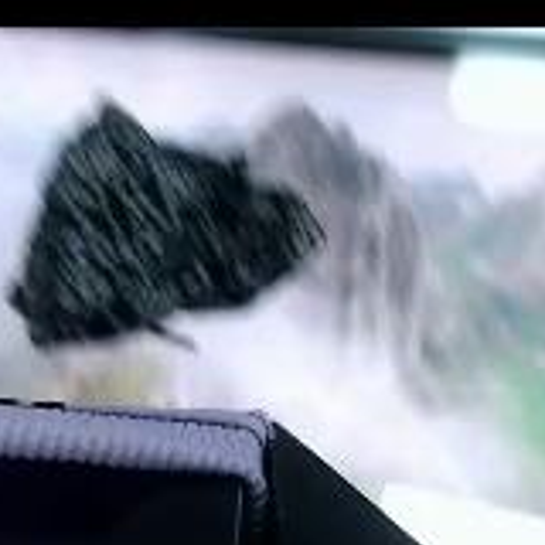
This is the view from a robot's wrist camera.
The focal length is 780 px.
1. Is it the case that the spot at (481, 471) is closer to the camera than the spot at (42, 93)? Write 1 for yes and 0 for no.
1
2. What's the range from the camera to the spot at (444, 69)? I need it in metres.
0.98
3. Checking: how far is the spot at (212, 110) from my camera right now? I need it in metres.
0.97
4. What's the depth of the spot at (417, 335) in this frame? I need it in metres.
0.78
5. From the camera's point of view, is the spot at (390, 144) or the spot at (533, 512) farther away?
spot at (390, 144)
